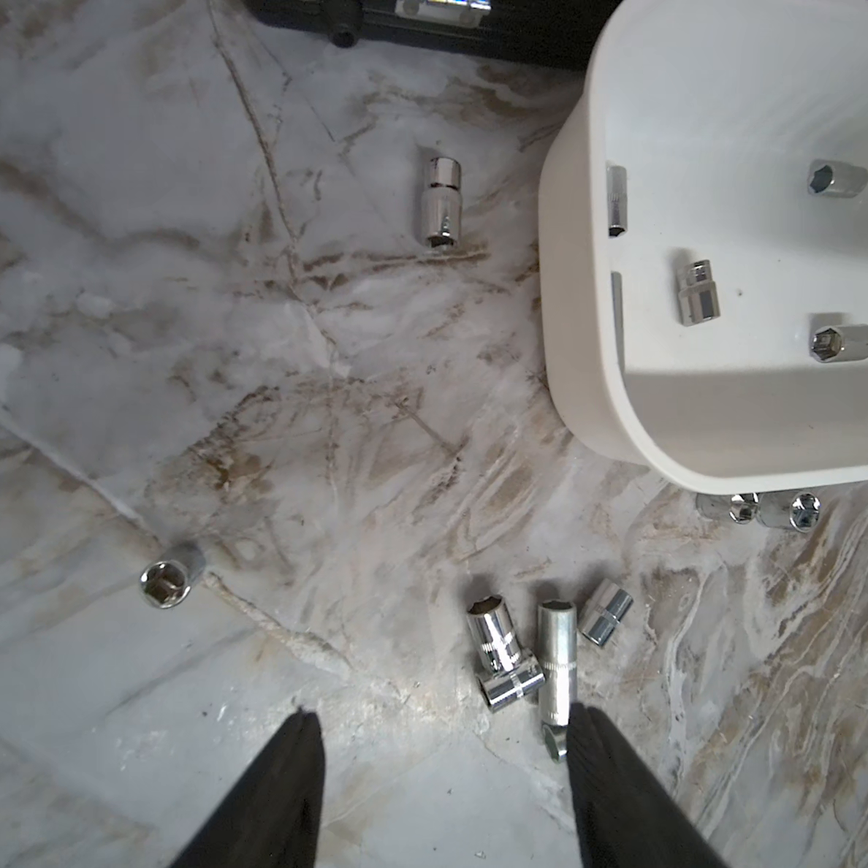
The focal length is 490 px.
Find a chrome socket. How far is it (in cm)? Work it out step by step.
Location: (604, 610)
Opposite edges: (586, 637), (620, 587)
Size in the image = √((620 - 586)² + (637 - 587)²) = 60 px
Real size ≈ 2.6 cm
Distance = focal length × real size / size in the image = 490 × 2.6 / 60 = 21.2 cm
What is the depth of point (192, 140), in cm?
18.2
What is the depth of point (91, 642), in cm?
17.7
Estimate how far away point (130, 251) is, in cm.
17.8
